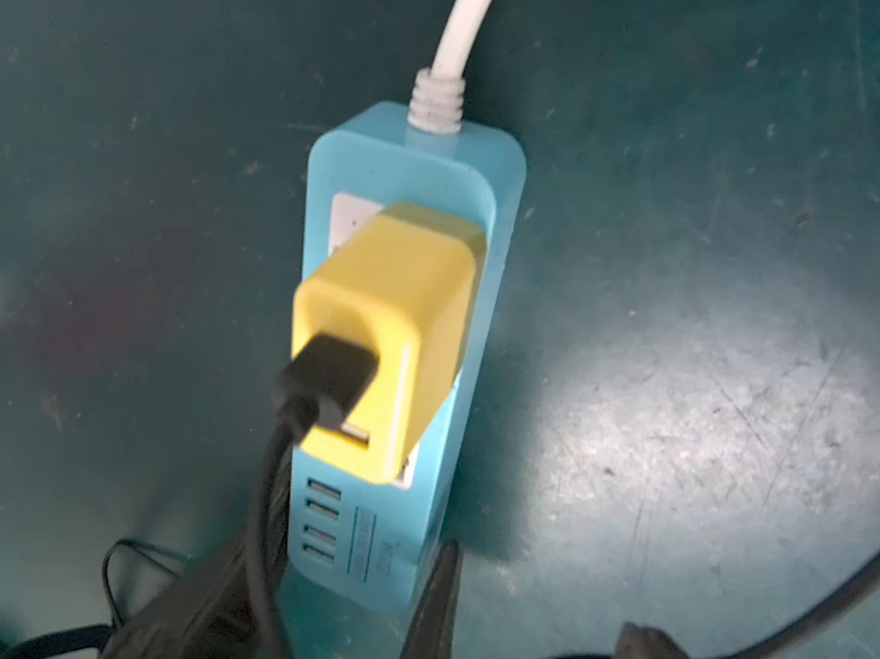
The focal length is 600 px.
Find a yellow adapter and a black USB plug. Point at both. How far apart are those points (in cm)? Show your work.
Yellow adapter: at (388, 317), depth ≈ 11.4 cm
Black USB plug: at (328, 371), depth ≈ 11.4 cm
Difference across the image ≈ 1.5 cm
Depth difference = 11.4 − 11.4 = 0.0 cm
Straight-line distance = √(difference across the image² + depth difference²) = √(1.5² + 0.0²) = 1.5 cm
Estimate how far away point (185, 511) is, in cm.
28.9
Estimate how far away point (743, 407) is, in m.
0.164
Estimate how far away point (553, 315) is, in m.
0.175
